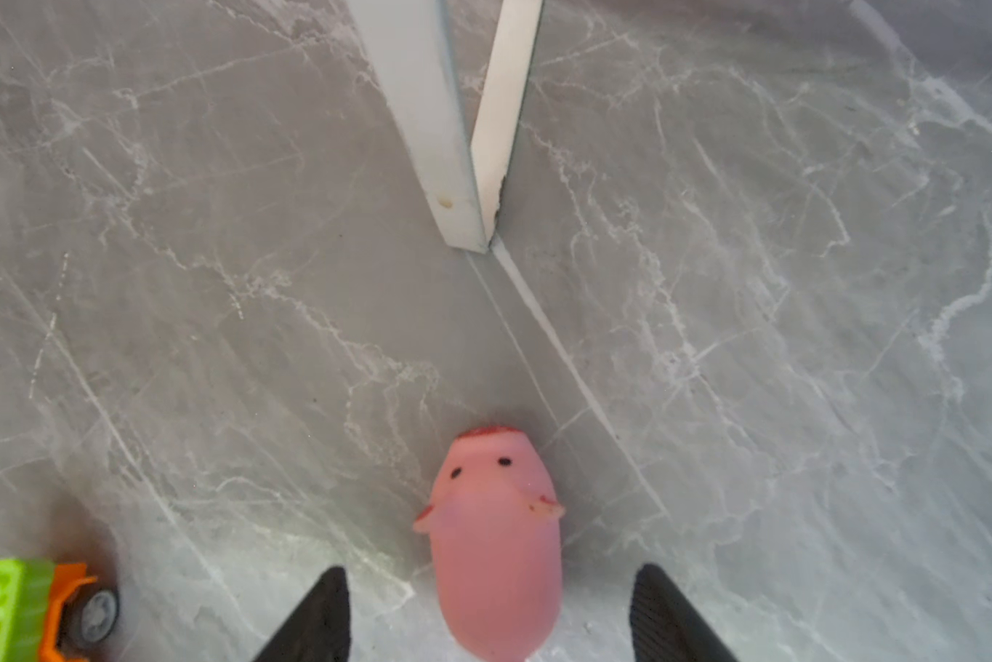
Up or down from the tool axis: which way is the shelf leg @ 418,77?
Up
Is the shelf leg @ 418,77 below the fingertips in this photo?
No
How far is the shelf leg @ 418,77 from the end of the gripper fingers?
About 8.6 centimeters
